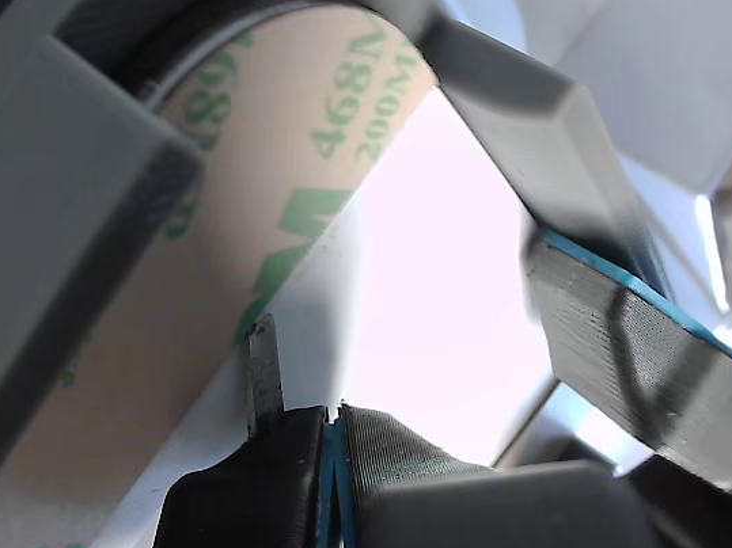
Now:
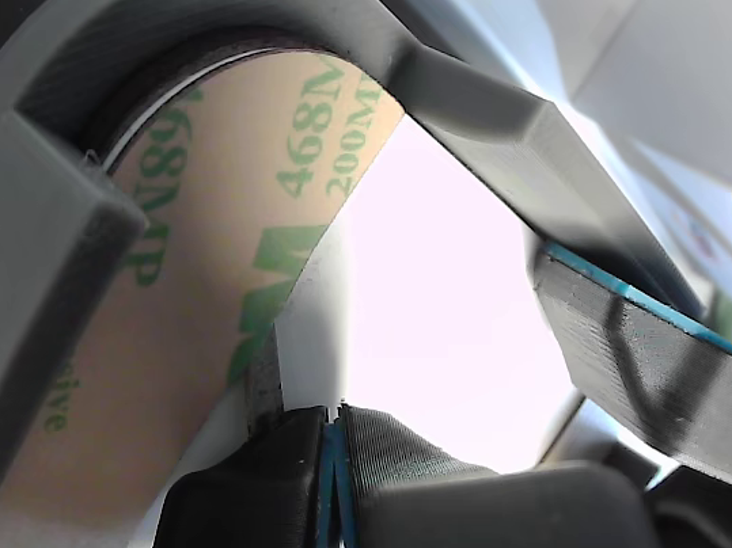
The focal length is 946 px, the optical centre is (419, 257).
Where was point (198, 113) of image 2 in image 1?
[246, 60]
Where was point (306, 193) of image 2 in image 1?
[337, 155]
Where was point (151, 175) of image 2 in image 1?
[194, 121]
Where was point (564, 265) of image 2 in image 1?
[563, 252]
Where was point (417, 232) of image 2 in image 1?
[429, 207]
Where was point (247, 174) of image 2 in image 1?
[284, 129]
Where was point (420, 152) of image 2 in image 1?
[442, 125]
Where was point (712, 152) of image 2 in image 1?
[675, 157]
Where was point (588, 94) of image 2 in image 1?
hidden
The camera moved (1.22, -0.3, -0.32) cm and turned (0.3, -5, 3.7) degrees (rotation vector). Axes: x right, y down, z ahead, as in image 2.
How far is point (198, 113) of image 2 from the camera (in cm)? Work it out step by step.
In image 1: (246, 60)
Lens distortion: too large to triangulate
Estimated depth ≈ 9.1 cm
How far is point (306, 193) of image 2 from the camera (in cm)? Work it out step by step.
In image 1: (337, 155)
Lens distortion: small
Corrected for the turn = (337, 155) rotated by (-0.3, 5, -3.7) degrees = (414, 163)
Parallax in x = 414 - 306 = 108 px
Pixels from centre = 414 - 419 = -5 px
Depth = (focal length · move right - pixels from centre · move ahead) / parallax = (946 · 1.22 - (-5) · (-0.32)) / 108 = (1154.12 - 1.6) / 108 = 1152.52 / 108 = 10.7 cm
